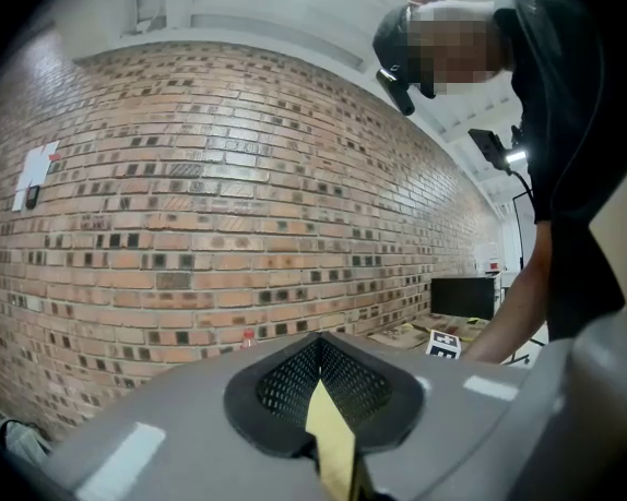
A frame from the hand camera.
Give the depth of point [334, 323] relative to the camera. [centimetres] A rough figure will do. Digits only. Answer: 61
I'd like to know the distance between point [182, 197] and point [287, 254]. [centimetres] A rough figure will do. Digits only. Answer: 39
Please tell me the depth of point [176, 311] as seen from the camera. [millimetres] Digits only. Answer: 400
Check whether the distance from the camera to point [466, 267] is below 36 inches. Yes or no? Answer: No.
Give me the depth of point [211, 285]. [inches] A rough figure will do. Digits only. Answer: 18
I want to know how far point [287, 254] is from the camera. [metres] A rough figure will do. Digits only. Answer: 0.56
